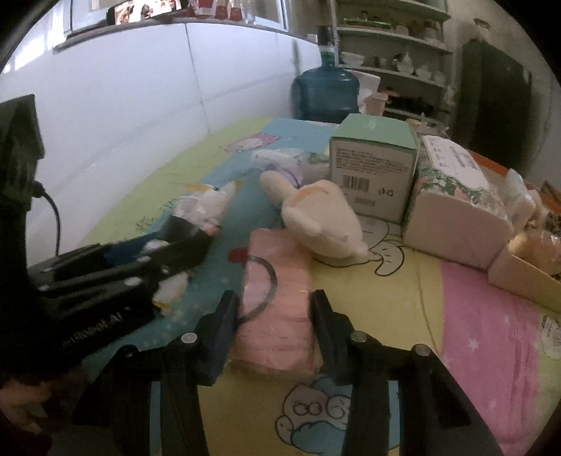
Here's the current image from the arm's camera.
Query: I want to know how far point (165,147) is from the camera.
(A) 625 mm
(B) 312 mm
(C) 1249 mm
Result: (B)
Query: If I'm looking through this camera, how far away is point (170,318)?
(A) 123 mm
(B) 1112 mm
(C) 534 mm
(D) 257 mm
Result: (A)
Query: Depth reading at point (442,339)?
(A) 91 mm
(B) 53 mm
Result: (A)
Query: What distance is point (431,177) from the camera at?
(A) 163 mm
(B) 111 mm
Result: (B)
